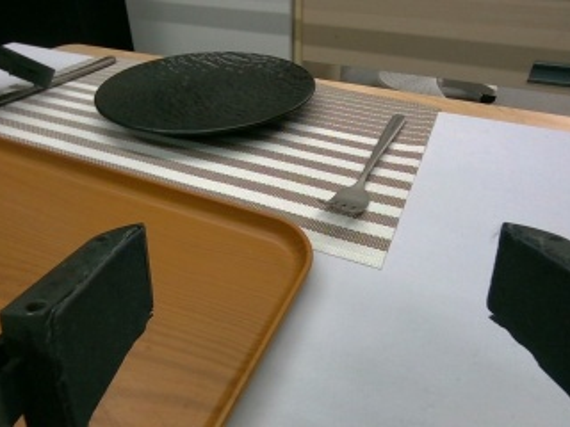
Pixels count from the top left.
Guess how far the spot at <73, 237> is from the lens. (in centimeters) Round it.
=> approx. 23 cm
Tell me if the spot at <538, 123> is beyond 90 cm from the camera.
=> no
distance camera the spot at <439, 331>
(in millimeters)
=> approx. 182 mm
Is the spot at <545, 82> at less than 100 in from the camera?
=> yes
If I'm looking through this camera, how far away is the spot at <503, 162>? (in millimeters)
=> approx. 303 mm
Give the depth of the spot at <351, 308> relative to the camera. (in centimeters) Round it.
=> approx. 19 cm
